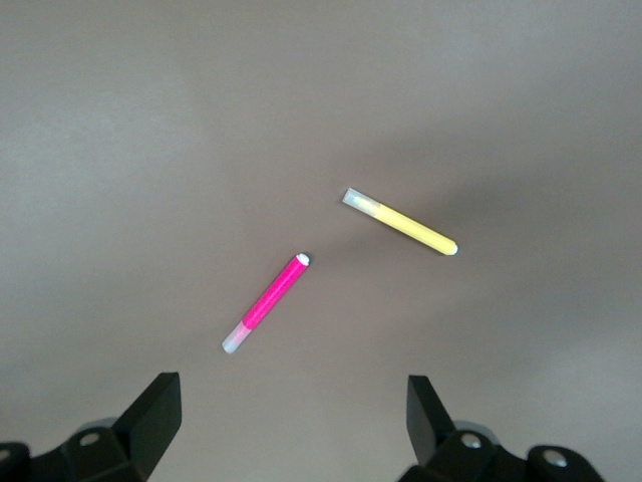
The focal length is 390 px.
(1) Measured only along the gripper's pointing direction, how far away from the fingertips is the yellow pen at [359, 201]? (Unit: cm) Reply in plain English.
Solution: Depth-wise, along the approach, the yellow pen at [359, 201] lies in front of the fingers by 22.7 cm.
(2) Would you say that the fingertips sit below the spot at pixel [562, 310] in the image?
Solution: Yes.
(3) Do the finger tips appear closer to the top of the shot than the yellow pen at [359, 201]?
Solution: No.
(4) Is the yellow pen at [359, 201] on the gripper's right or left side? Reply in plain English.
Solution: Horizontally, the yellow pen at [359, 201] is offset from the gripper to the right.
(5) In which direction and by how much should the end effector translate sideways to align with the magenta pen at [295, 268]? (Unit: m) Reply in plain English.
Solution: The left/right displacement of the magenta pen at [295, 268] relative to the tool tip is 0.015 m to the left.
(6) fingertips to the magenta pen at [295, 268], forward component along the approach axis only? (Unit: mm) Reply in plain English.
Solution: Counting only the direction the gripper points, the magenta pen at [295, 268] is ahead of the jaw tips by 231 mm.
